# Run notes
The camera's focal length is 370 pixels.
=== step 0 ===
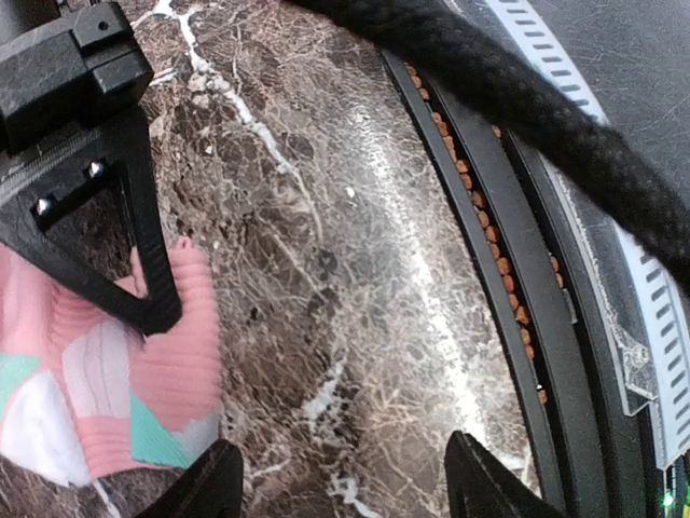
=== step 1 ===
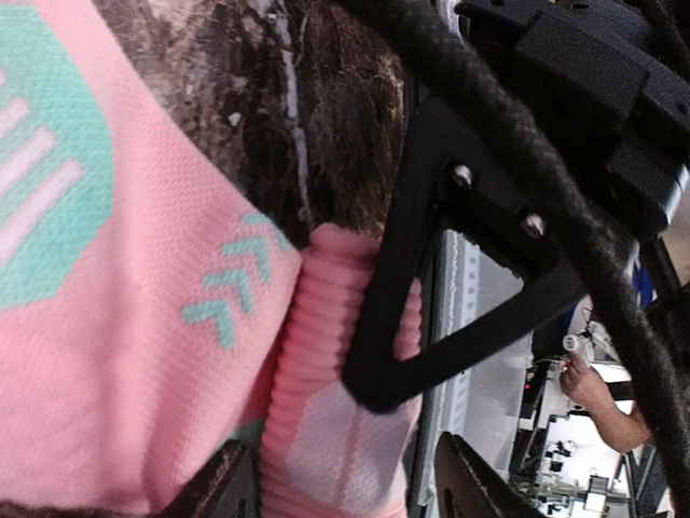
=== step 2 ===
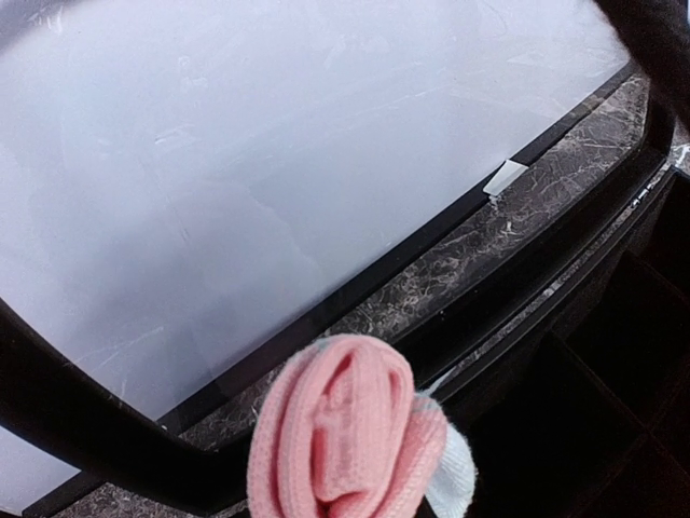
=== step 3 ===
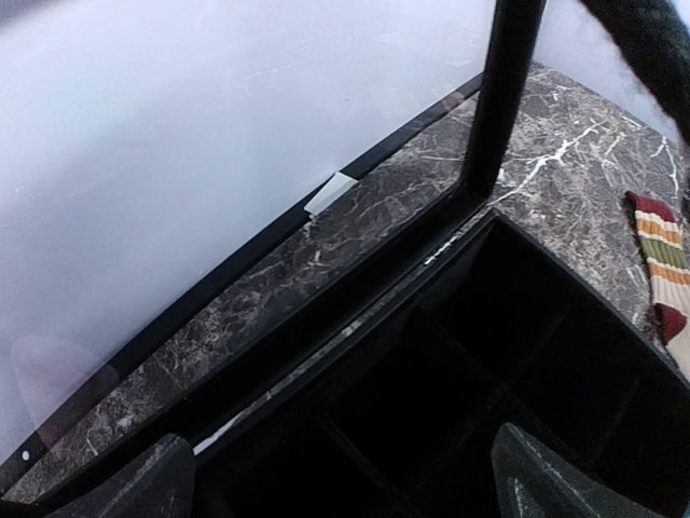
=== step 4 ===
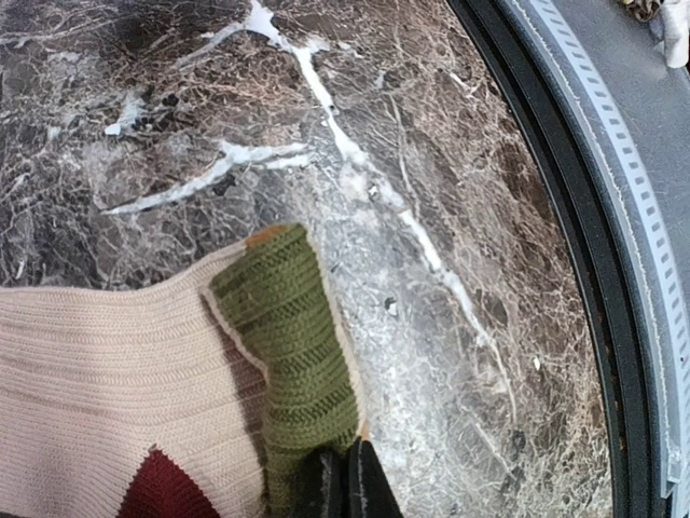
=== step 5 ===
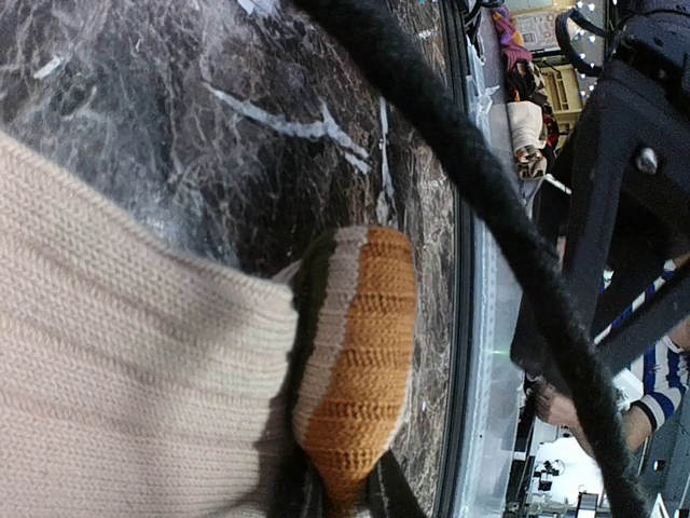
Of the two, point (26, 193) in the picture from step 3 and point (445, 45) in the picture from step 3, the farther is point (445, 45) in the picture from step 3.
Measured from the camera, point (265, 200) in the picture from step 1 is 10.6 cm away.
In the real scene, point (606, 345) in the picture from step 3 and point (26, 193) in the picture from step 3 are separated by 35.9 cm, point to point.
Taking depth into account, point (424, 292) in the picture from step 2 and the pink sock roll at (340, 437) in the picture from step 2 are 21.8 cm apart.
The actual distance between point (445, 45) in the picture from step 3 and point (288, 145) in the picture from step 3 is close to 25.9 cm.
